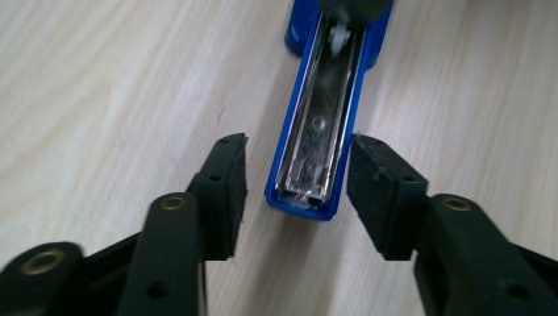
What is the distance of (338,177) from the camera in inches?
3.50

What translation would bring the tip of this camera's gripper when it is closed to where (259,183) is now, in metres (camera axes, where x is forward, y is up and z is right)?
(0.020, -0.010, -0.019)

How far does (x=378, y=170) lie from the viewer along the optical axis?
2.89 inches

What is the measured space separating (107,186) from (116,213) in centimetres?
1.4

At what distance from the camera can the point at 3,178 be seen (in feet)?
0.42

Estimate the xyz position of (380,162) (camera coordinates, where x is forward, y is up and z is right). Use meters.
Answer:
(0.075, -0.001, 0.027)

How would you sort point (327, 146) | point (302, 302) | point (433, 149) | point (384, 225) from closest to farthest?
1. point (384, 225)
2. point (327, 146)
3. point (302, 302)
4. point (433, 149)

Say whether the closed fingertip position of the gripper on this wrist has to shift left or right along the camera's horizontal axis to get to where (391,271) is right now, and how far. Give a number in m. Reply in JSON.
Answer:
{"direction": "right", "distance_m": 0.039}

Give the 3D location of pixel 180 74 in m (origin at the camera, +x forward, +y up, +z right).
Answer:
(0.144, 0.042, -0.050)

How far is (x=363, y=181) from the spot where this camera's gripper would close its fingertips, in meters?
0.03

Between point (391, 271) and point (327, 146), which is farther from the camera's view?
point (391, 271)

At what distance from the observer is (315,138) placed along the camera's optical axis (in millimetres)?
97

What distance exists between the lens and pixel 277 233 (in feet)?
0.41

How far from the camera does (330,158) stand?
3.58 inches

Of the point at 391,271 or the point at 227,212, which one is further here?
the point at 391,271

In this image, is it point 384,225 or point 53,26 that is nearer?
point 384,225

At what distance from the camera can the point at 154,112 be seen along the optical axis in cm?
13.8

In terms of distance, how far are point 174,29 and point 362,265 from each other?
15.0 cm

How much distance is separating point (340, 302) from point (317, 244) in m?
0.03

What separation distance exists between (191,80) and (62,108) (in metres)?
0.06

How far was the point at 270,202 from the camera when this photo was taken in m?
0.09

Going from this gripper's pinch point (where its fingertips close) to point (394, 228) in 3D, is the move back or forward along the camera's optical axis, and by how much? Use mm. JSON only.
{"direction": "back", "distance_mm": 42}

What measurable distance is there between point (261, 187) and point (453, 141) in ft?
0.32

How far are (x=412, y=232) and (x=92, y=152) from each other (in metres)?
0.14

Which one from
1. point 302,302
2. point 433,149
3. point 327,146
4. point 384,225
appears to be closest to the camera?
point 384,225

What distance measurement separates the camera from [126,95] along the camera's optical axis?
0.460ft

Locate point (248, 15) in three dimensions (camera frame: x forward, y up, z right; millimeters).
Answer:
(156, 78, -17)
